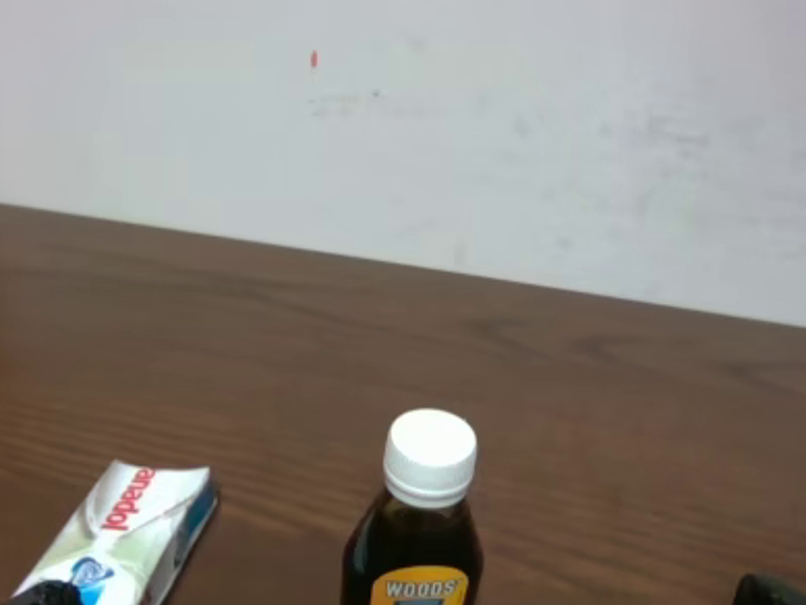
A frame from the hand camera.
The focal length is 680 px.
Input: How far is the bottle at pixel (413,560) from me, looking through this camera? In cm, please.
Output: I'd estimate 23.2 cm.
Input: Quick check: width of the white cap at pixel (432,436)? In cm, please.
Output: roughly 2.8 cm
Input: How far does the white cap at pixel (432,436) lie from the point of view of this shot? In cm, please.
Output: Depth: 22.1 cm.
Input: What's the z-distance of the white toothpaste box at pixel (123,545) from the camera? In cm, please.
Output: The white toothpaste box at pixel (123,545) sits about 27.3 cm away.
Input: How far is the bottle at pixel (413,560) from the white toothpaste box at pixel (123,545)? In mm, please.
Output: Roughly 124 mm.
